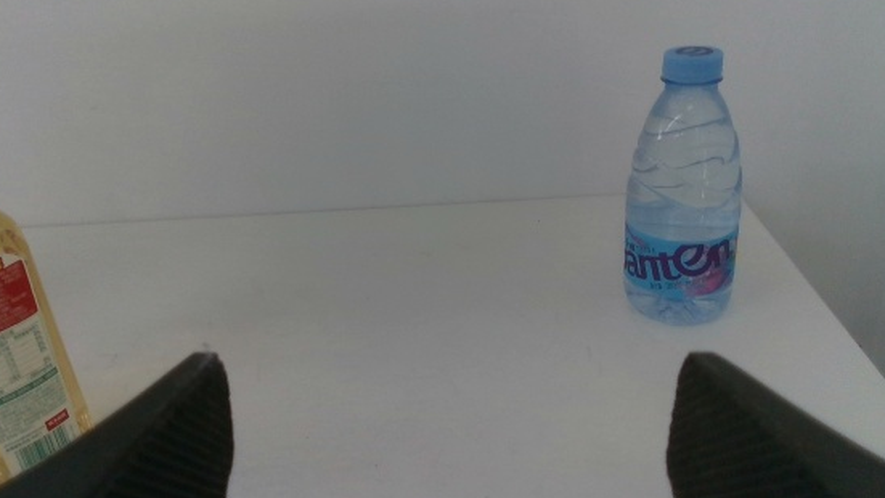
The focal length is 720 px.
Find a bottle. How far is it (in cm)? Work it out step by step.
Pixel: (686, 171)
Opposite edges: (676, 324), (692, 46)
Apparent size = √((692 − 676)² + (324 − 46)²) = 278 px
Real size ≈ 16.5 cm
Distance from the camera = focal length × real size ÷ apparent size = 720 × 16.5 ÷ 278 = 42.7 cm
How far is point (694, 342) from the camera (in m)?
0.433
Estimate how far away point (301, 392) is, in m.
0.420
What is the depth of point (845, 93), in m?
0.577
